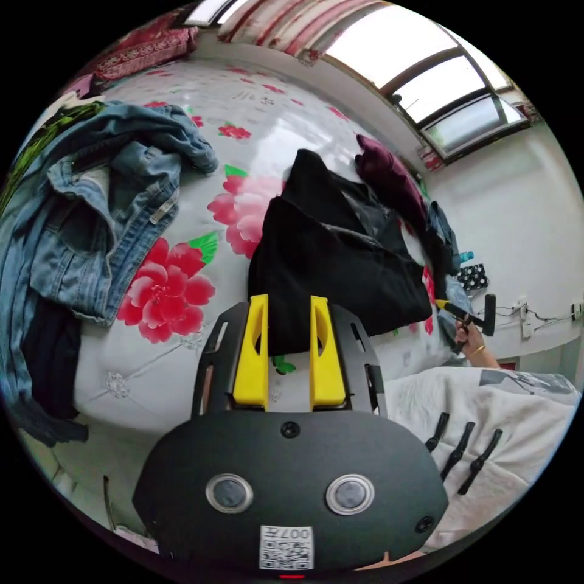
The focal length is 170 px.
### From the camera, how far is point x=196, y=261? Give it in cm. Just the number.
19.3

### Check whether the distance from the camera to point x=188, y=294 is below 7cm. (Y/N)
N

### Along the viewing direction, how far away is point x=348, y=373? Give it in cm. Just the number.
7.0

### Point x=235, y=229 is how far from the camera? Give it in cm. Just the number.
22.7

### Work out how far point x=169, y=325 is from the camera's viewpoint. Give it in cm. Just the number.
16.2

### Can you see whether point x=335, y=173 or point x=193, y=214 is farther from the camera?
point x=335, y=173

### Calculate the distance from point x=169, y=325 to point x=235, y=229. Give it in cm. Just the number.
15.6

